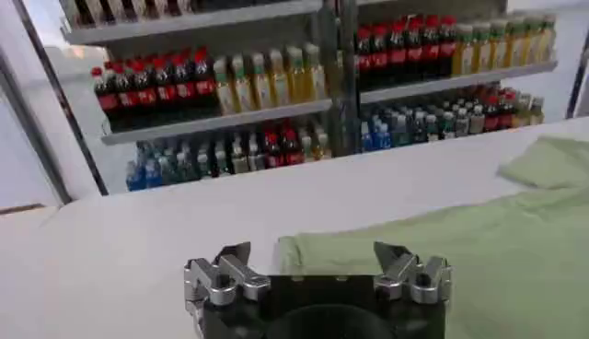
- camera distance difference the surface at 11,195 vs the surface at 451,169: 1.41 meters
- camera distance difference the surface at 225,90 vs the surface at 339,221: 0.78 meters
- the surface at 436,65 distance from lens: 1.26 meters
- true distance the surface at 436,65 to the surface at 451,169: 0.98 meters
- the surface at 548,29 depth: 1.24 meters
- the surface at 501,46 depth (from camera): 1.24 meters
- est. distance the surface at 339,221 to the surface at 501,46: 1.30 meters
